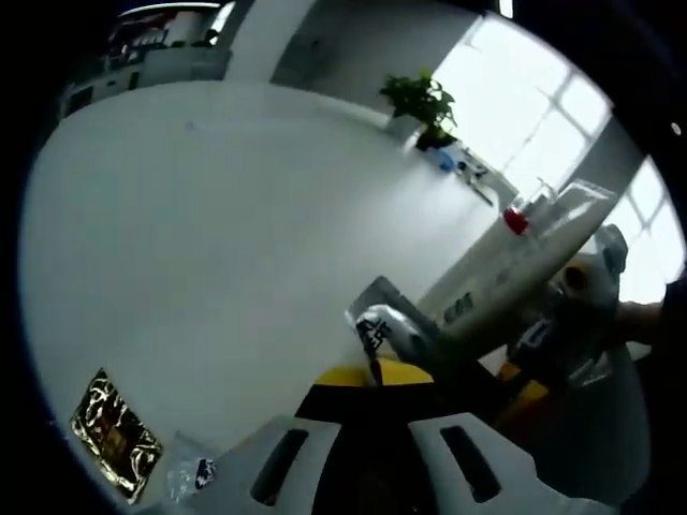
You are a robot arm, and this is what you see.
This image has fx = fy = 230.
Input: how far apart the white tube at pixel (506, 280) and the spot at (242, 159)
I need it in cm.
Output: Approximately 31.5 cm.
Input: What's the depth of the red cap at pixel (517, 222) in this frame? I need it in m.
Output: Approximately 0.136 m.
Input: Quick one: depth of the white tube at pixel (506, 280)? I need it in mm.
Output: Approximately 116 mm.
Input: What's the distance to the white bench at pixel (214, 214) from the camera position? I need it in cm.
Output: Approximately 17.1 cm.
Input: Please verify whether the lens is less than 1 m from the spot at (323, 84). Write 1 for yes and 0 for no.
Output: 0
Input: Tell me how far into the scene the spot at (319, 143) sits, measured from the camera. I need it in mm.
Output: Approximately 399 mm.
